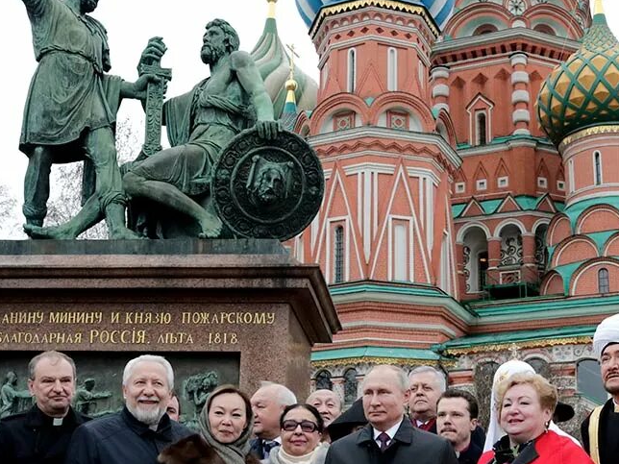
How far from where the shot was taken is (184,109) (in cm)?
873

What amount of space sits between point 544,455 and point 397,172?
24.3 metres

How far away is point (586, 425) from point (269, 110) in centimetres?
474

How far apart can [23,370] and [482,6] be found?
1156 inches

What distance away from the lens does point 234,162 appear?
808 cm

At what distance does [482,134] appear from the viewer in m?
34.1

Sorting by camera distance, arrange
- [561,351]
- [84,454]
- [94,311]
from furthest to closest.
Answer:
[561,351], [94,311], [84,454]

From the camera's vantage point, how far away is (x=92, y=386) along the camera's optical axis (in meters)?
7.35

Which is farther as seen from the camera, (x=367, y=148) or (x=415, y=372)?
(x=367, y=148)

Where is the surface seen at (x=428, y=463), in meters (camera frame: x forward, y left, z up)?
(3.99, -0.45, -0.89)

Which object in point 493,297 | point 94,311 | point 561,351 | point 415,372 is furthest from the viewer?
point 493,297

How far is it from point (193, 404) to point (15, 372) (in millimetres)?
1347

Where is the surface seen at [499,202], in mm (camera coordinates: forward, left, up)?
(32234, -5798, 911)

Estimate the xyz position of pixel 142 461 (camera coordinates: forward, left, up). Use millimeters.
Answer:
(4093, 649, -893)

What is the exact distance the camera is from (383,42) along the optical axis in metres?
29.6

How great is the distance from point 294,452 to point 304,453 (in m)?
0.04

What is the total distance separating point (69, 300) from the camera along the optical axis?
7585 mm

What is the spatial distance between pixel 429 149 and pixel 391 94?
1.77m

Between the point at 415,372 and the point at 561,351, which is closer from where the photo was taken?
the point at 415,372

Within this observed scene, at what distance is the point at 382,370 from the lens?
171 inches

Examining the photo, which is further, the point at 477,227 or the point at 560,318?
the point at 477,227

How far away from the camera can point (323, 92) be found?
29747 millimetres

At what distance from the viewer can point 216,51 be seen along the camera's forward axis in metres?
8.55
